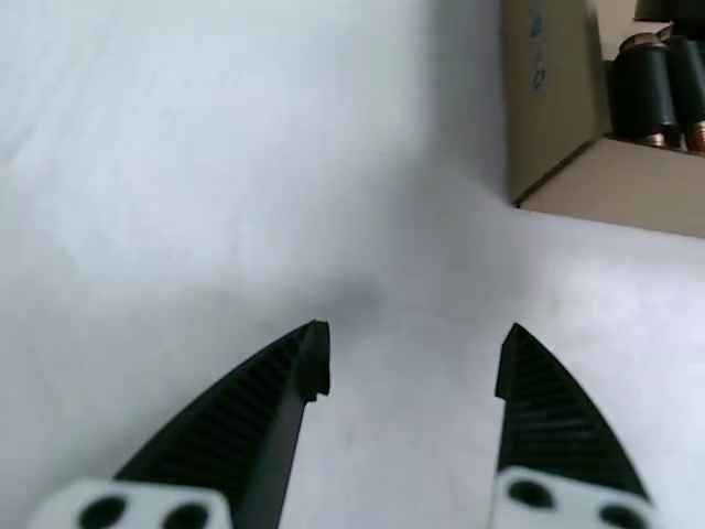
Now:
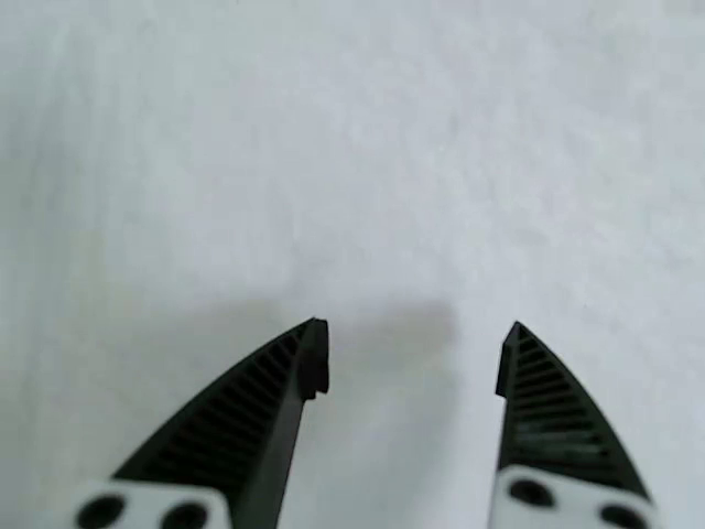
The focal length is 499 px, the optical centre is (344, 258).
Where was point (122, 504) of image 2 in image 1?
on the gripper
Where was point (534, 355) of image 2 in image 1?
on the gripper
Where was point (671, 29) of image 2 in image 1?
hidden
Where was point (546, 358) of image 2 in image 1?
on the gripper
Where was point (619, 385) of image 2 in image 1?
out of view
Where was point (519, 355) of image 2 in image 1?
on the gripper
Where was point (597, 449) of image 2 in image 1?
on the gripper
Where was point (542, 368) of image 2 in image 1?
on the gripper
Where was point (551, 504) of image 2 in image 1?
on the gripper
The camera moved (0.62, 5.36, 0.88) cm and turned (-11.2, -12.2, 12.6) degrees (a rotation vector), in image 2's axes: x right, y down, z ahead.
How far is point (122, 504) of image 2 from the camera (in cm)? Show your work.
Same point in image 1: it moves with the camera, so can't triangulate
Depth by eye ≈ 7.4 cm
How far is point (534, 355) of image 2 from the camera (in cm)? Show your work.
Same point in image 1: it moves with the camera, so can't triangulate
Depth by eye ≈ 11.3 cm
